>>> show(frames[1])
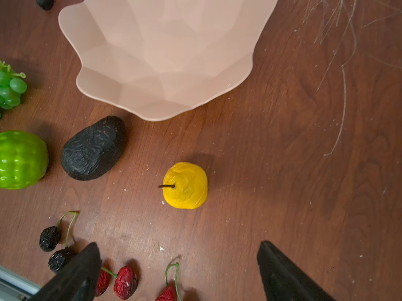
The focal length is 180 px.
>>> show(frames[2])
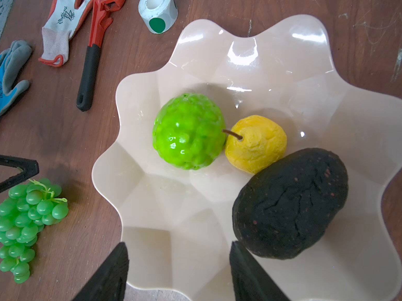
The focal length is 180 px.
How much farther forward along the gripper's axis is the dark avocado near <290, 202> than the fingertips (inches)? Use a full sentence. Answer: For the fingertips to be even with the dark avocado near <290, 202>, the arm must advance 1.1 inches.
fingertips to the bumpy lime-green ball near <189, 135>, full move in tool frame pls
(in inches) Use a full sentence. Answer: For the jaws to reach the bumpy lime-green ball near <189, 135>, they need to travel 0.4 inches to the right, 1.3 inches up and 3.0 inches forward.
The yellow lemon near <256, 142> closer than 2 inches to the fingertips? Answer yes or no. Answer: No
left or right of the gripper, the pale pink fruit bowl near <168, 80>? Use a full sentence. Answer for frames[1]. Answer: To grasp the pale pink fruit bowl near <168, 80>, the jaws have to slide left.
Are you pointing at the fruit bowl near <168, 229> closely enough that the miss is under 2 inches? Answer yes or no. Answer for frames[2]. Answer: No
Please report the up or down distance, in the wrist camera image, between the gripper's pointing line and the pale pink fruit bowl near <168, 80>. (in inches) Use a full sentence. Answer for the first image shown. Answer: Measured in the wrist cam image, the pale pink fruit bowl near <168, 80>'s vertical distance from the end effector's aim line is 2.4 inches up.
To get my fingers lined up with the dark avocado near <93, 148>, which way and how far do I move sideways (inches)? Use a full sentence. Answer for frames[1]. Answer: The horizontal offset in the image from the tool tip to the dark avocado near <93, 148> is 3.9 inches to the left.
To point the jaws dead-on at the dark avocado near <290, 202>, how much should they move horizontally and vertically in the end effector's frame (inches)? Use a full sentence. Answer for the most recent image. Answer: Aiming the tool tip at the dark avocado near <290, 202> without moving forward requires 3.0 inches to the right and 0.3 inches up.
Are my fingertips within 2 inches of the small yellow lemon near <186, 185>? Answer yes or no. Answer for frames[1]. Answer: No
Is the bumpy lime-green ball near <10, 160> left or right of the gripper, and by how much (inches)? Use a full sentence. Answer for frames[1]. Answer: The side offset from the fingertips to the bumpy lime-green ball near <10, 160> works out to 8.1 inches to the left.
